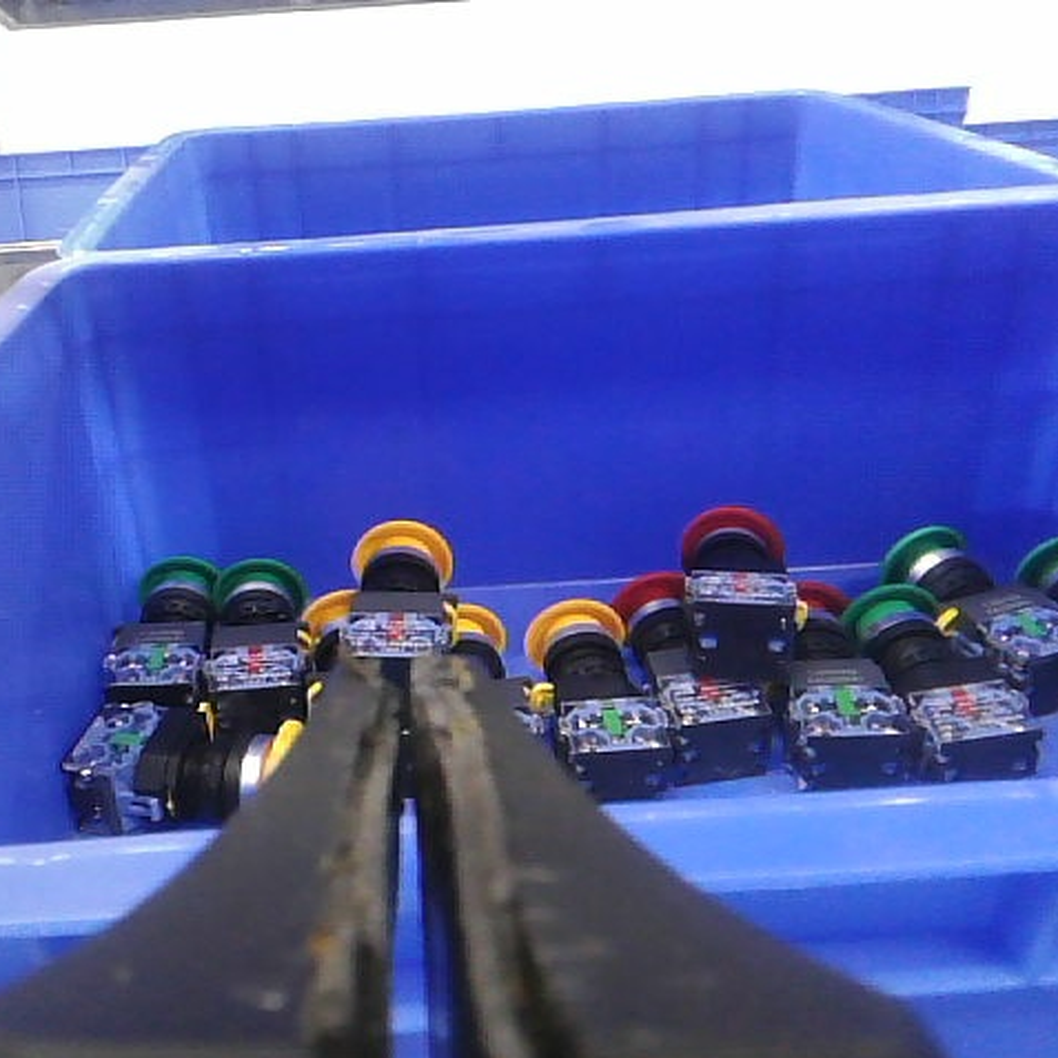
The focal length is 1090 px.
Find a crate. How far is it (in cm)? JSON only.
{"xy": [781, 149], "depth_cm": 68.2}
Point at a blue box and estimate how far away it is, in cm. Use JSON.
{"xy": [870, 367], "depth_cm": 44.2}
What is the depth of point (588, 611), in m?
0.413
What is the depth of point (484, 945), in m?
0.064
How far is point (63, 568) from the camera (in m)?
0.372
